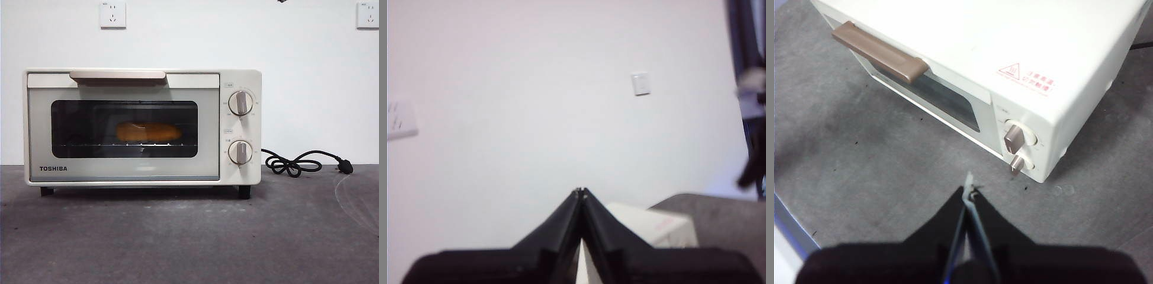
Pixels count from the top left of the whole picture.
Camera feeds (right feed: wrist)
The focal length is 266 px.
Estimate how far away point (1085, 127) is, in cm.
41.1
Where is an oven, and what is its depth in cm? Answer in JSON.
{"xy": [1011, 53], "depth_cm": 24.4}
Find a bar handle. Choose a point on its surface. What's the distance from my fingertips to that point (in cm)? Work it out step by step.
Where the fingertips would meet: pixel (968, 192), depth ≈ 13.4 cm
Bar handle: pixel (877, 52), depth ≈ 28.6 cm
Forward = object depth - fingertip depth = 28.6 - 13.4 = 15.2 cm
Right of the fingertips ≈ -9.6 cm
Down from the fingertips ≈ -12.1 cm
Straight-line distance = √(forward² + right² + down²) = √(15.2² + (-9.6)² + (-12.1)²) = 21.7 cm
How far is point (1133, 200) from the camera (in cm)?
35.9
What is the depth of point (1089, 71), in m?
0.225
